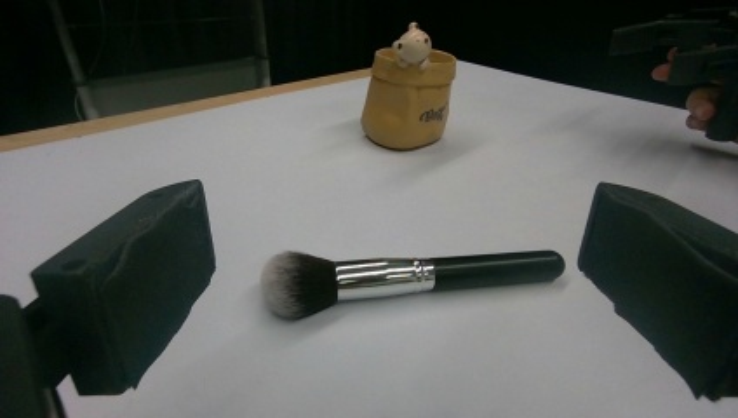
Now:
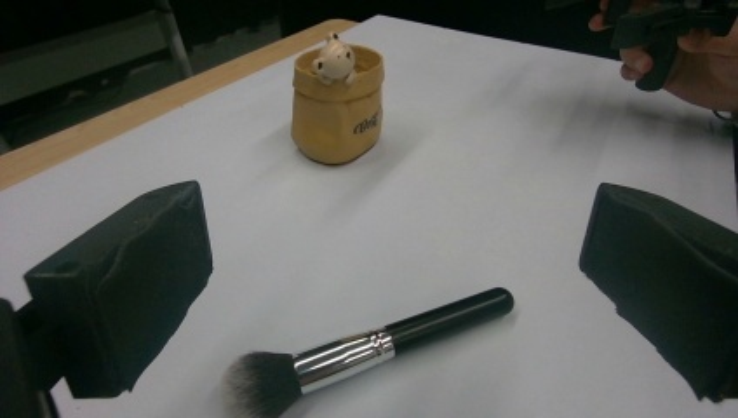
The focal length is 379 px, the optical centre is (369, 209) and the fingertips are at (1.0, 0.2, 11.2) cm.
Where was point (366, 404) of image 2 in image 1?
[398, 323]
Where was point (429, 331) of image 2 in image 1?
[473, 272]
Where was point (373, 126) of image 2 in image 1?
[438, 119]
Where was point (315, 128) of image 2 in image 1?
[385, 111]
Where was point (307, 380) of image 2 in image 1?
[344, 286]
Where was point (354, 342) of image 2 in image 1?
[396, 263]
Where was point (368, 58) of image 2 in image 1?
[441, 56]
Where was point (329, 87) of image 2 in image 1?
[404, 71]
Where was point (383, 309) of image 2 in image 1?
[428, 251]
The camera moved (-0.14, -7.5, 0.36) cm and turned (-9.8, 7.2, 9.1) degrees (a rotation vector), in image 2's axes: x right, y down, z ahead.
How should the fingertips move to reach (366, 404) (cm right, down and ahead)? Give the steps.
Match in image 1: (398, 323)
Lens distortion: small
With the camera's turn undone = (398, 323) rotated by (9.8, -7.2, -9.1) degrees = (362, 253)
Disparity in y = 253 − 404 = -151 px
Pixels from centre = 253 − 209 = 44 px
Depth = (focal length × move down − pixels from centre × move ahead) ÷ disparity = (379 × (-7.5) − 44 × 0.36) ÷ (-151) = (-2842.5 − 15.84) ÷ (-151) = -2858.34 ÷ (-151) = 18.9 cm
Right of the camera = (x − centre x) × depth ÷ focal length = (366 − 369) × 18.9 ÷ 379 = -0.1 cm
Down from the camera = (y − centre y) × depth ÷ focal length = (404 − 209) × 18.9 ÷ 379 = 9.7 cm
Offset = (right, down, depth) − fingertips = (-0.1, 9.7, 18.9) − (1.0, 0.2, 11.2) = (-1.1, 9.5, 7.7) cm
Would the fingertips close on that exact spot? no
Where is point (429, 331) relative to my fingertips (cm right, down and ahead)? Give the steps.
Match in image 1: (473, 272)
Lens distortion: small
With the camera's turn undone = (473, 272) rotated by (9.8, -7.2, -9.1) degrees = (426, 193)
Disparity in y = 193 − 331 = -138 px
Pixels from centre = 193 − 209 = -16 px
Depth = (focal length × move down − pixels from centre × move ahead) ÷ disparity = (379 × (-7.5) − (-16) × 0.36) ÷ (-138) = (-2842.5 − (-5.76)) ÷ (-138) = -2836.74 ÷ (-138) = 20.6 cm
Right of the camera = (x − centre x) × depth ÷ focal length = (429 − 369) × 20.6 ÷ 379 = 3.3 cm
Down from the camera = (y − centre y) × depth ÷ focal length = (331 − 209) × 20.6 ÷ 379 = 6.6 cm
Offset = (right, down, depth) − fingertips = (3.3, 6.6, 20.6) − (1.0, 0.2, 11.2) = (2.3, 6.4, 9.4) cm
Would the fingertips close on that exact spot? no
